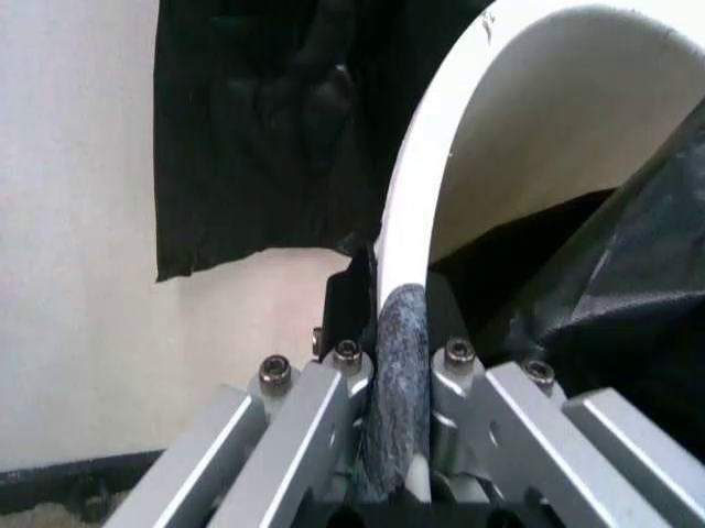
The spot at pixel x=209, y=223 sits 27.3 centimetres from the camera.
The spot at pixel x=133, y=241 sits 31.5 centimetres from the camera.
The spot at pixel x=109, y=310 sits 33.8 centimetres from the camera.
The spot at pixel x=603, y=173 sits 18.7 centimetres from the camera.
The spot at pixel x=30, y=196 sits 27.4 centimetres from the camera.
